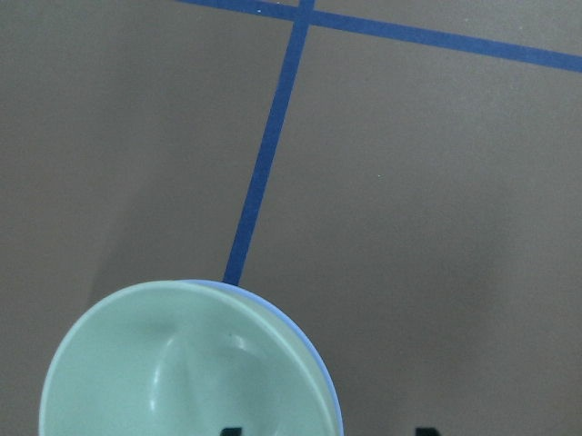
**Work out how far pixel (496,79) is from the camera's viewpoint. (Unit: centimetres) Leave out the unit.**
24.9

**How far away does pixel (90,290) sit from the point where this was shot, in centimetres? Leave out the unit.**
25.3

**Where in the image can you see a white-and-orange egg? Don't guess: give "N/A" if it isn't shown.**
N/A

